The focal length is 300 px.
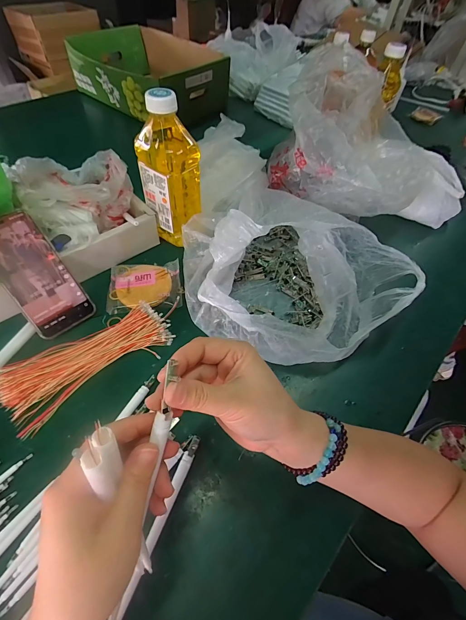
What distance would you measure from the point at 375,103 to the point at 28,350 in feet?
2.486

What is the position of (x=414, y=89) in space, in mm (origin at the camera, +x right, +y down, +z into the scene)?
(699, -851, 1139)

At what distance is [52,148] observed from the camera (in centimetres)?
101.3

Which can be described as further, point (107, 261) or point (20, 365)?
point (107, 261)

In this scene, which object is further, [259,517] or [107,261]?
[107,261]

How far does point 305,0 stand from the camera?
1.947 meters

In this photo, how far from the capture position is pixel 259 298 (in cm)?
47.0

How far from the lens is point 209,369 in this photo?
22.1cm

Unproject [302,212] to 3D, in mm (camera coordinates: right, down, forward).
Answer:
(111, -156, 470)

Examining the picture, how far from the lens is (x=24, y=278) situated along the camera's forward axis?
0.389 m

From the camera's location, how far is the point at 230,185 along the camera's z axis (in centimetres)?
56.8

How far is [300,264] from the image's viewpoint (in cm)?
51.9

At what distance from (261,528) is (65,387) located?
27.7 centimetres

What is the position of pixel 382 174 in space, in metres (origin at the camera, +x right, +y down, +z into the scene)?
(0.262, -0.238, 0.515)

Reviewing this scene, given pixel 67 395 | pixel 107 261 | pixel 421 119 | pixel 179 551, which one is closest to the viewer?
pixel 179 551

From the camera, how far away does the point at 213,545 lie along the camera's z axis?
28.5 cm

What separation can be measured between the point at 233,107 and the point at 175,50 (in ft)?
0.847

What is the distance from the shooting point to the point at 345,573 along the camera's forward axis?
942 mm

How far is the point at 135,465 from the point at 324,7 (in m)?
2.642

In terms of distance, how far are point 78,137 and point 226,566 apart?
4.059 ft

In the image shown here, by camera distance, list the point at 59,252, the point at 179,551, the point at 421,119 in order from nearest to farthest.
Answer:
the point at 179,551
the point at 59,252
the point at 421,119

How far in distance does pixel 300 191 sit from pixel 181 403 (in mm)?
497

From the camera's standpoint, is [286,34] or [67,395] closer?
[67,395]
